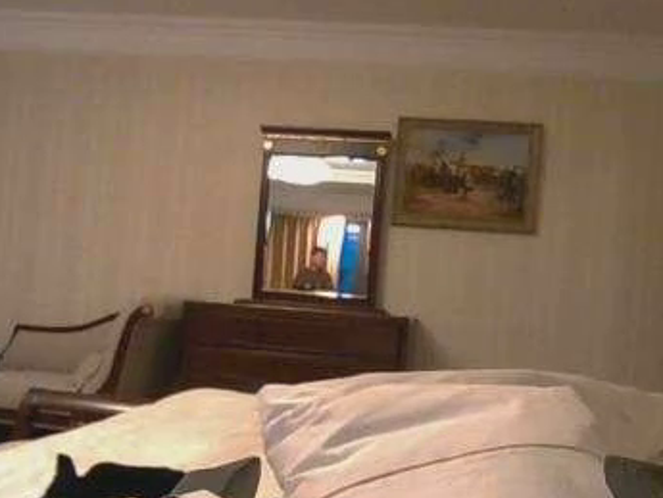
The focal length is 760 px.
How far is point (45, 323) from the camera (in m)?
4.280
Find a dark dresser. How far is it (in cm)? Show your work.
Location: (243, 347)
Edge pixels: (182, 345), (405, 352)
Apparent size = sqrt((405 - 182)^2 + (352 - 345)^2) = 223 px
Physical size ≈ 110.7 cm
Depth = focal length * physical size / apparent size = 760 * 110.7 / 223 = 377.3 cm
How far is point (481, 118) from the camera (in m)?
4.093
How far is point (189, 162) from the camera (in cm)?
422.5
